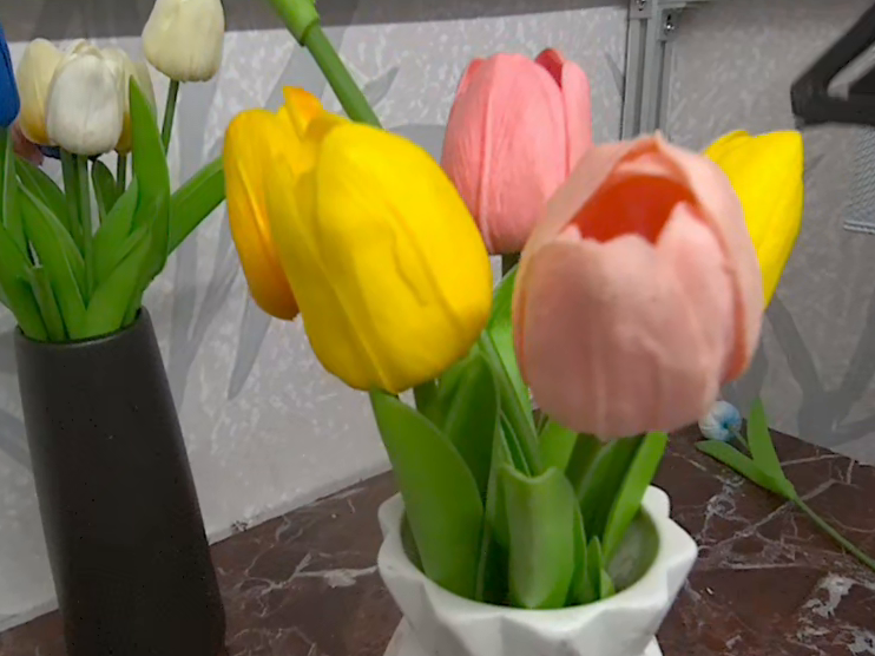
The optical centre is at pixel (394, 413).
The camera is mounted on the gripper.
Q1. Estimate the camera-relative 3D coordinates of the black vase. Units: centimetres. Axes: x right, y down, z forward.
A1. (-14.8, 8.6, 45.1)

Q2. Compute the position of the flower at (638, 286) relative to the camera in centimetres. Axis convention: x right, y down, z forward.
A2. (3.2, -1.6, 10.3)

